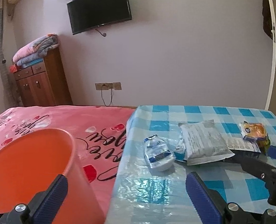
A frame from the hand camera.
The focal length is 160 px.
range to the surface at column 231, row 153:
248 millimetres.
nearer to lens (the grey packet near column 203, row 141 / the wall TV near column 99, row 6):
The grey packet.
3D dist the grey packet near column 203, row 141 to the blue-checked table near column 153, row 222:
178 millimetres.
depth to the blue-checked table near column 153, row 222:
196 millimetres.
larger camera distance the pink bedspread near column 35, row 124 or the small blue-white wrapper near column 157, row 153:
The pink bedspread.
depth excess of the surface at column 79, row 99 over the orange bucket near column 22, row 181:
1820 millimetres.
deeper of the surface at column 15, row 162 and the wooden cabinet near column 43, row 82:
The wooden cabinet near column 43, row 82.
